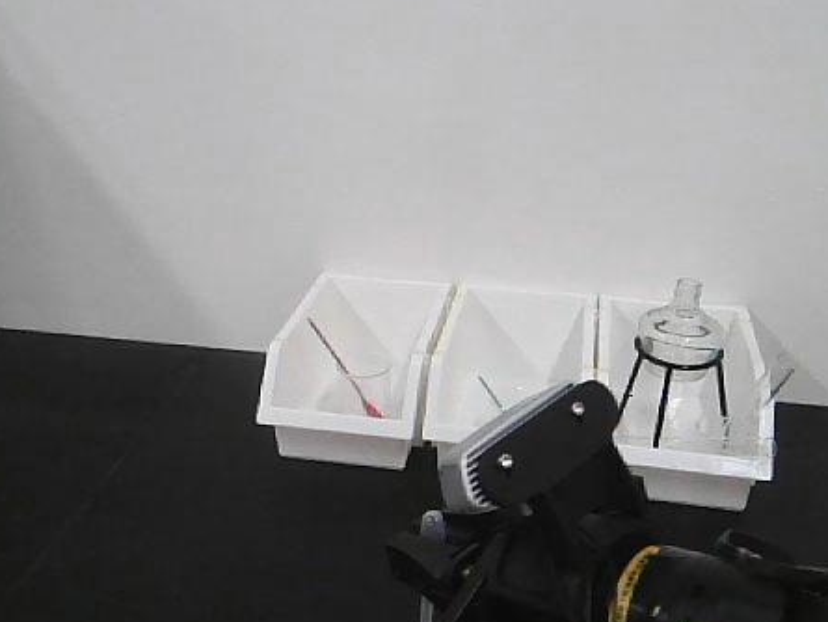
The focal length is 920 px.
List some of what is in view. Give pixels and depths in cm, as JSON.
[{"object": "black wire tripod stand", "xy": [717, 360], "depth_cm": 95.3}, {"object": "red stirring rod", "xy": [371, 410], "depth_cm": 99.4}, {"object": "glass flask", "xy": [680, 339], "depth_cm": 84.7}]
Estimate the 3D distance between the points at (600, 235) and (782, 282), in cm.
19.9
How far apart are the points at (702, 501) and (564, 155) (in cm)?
37.4
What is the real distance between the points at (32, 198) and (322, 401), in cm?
44.2
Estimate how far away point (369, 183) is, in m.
1.02
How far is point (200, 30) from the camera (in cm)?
98.2
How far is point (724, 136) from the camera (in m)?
0.93
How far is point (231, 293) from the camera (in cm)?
109.7
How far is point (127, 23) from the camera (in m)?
1.00
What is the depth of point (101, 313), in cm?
115.0
